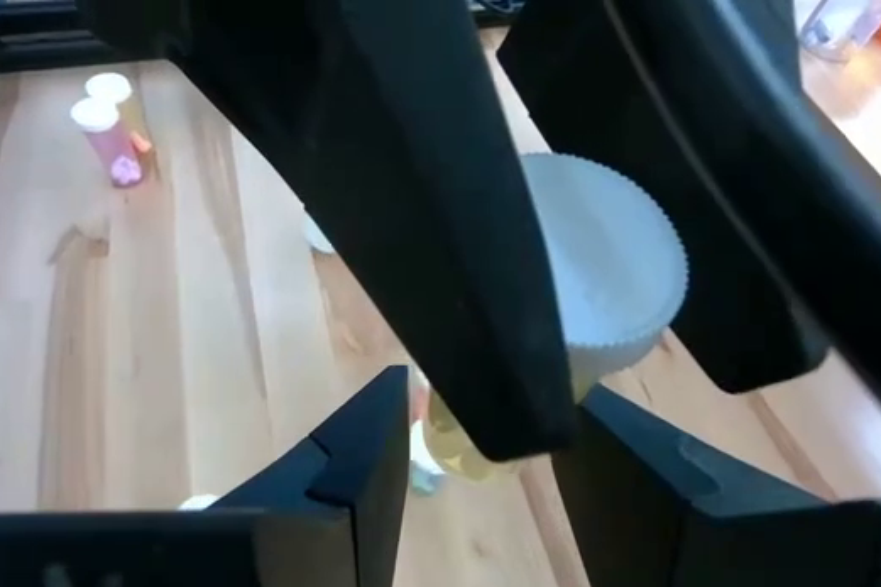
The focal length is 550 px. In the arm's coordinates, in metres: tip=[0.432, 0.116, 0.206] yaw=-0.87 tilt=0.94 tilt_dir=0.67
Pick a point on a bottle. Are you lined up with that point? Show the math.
Bottle: pixel (839, 27)
Going straight down, the gripper lands at: (490, 393)
Offset right in the picture ~ 0.216 m
Offset up in the picture ~ 0.250 m
Picture right, in the arm's axes = (cos(yaw), sin(yaw)) = (cos(-0.87), sin(-0.87)) = (0.645, -0.764)
Picture up, in the arm's axes = (-sin(yaw), cos(yaw)) = (0.764, 0.645)
Move = offset right * picture right + offset up * picture up = 0.216 * (0.645, -0.764) + 0.250 * (0.764, 0.645) = (0.330, -0.004) m
Target = tip + move = (0.432, 0.116) + (0.330, -0.004) = (0.762, 0.112) m
Length of the move = sqrt(0.330**2 + (-0.004)**2) = 0.330 m
Lined up (within 0.02 m)? 0.330 >= 0.02, so no
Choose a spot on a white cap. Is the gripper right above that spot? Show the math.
White cap: pixel (95, 115)
Going straight down, the gripper lands at: (490, 393)
Offset right in the picture ~ -0.229 m
Offset up in the picture ~ 0.251 m
Picture right, in the arm's axes = (cos(yaw), sin(yaw)) = (cos(-0.87), sin(-0.87)) = (0.645, -0.764)
Picture up, in the arm's axes = (-sin(yaw), cos(yaw)) = (0.764, 0.645)
Move = offset right * picture right + offset up * picture up = -0.229 * (0.645, -0.764) + 0.251 * (0.764, 0.645) = (0.044, 0.337) m
Target = tip + move = (0.432, 0.116) + (0.044, 0.337) = (0.476, 0.453) m
Length of the move = sqrt(0.044**2 + 0.337**2) = 0.340 m
Lined up (within 0.02 m)? 0.340 >= 0.02, so no
